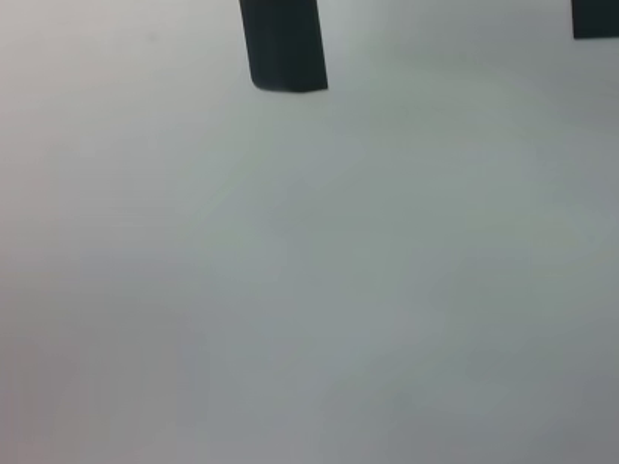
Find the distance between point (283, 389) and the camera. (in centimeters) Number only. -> 23.4
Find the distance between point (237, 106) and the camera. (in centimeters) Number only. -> 26.3
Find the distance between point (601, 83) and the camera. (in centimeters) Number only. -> 25.5
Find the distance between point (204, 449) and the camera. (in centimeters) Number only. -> 23.0
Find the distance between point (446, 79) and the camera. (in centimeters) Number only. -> 26.0
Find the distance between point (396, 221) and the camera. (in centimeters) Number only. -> 24.7
